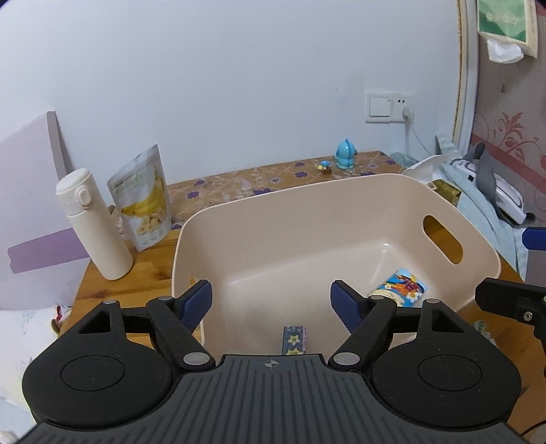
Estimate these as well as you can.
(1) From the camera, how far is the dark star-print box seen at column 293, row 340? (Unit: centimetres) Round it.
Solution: Roughly 24 centimeters
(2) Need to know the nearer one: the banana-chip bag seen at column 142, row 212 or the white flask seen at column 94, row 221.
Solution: The white flask
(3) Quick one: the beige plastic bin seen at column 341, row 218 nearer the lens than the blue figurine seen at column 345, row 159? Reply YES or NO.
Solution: YES
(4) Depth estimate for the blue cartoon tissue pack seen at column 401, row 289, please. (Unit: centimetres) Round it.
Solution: Roughly 28 centimeters
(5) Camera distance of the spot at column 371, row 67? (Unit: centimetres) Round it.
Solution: Roughly 53 centimeters
